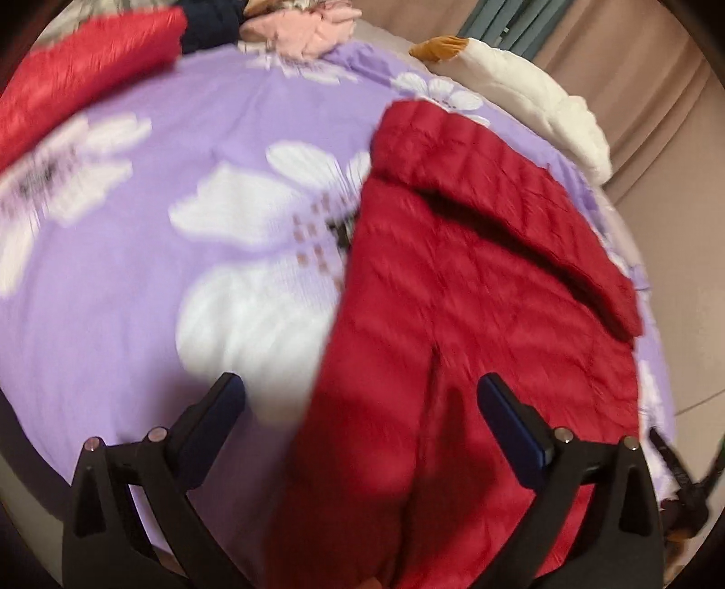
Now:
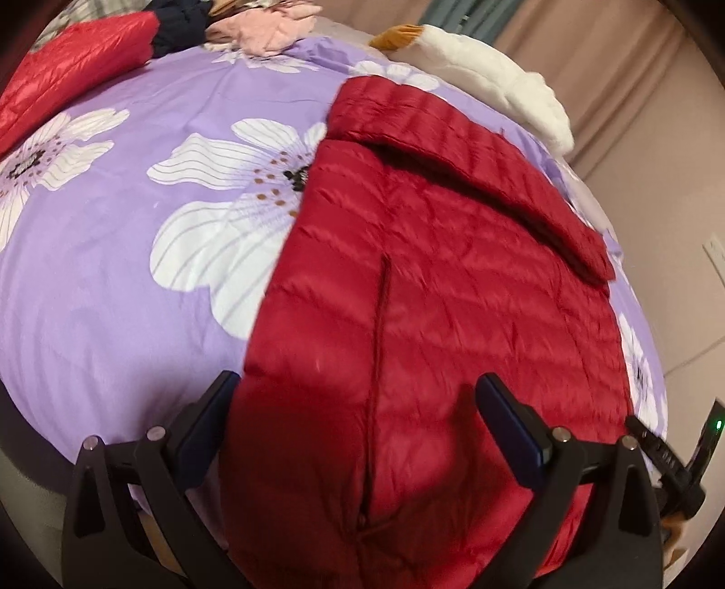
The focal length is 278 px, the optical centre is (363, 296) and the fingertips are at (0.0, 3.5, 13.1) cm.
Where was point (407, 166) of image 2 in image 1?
[458, 217]
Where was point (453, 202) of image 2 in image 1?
[503, 262]
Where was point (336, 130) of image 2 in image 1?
[384, 170]
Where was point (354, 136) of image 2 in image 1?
[403, 181]
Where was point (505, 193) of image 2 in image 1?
[554, 254]
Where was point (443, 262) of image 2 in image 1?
[489, 343]
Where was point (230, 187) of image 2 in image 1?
[264, 241]
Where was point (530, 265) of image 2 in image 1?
[569, 334]
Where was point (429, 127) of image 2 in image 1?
[482, 172]
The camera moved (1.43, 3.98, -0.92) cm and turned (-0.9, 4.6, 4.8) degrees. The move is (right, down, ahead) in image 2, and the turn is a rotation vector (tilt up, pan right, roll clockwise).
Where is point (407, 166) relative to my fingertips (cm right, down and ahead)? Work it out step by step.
In image 1: (458, 217)
Lens distortion: too large to triangulate
Estimated depth ≈ 21.7 cm
Right of the camera ≈ 3.7 cm
Down from the camera ≈ -11.1 cm
Offset = (right, down, depth) - fingertips = (3.7, -11.1, 21.7) - (0.0, 3.5, 13.1) = (3.7, -14.6, 8.6) cm
Is that point where the fingertips would close? no
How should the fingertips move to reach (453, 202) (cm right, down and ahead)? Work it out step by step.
In image 1: (503, 262)
Lens distortion: too large to triangulate
Estimated depth ≈ 21.0 cm
Right of the camera ≈ 7.3 cm
Down from the camera ≈ -7.7 cm
Offset = (right, down, depth) - fingertips = (7.3, -7.7, 21.0) - (0.0, 3.5, 13.1) = (7.3, -11.2, 7.9) cm
Is that point where the fingertips would close? no
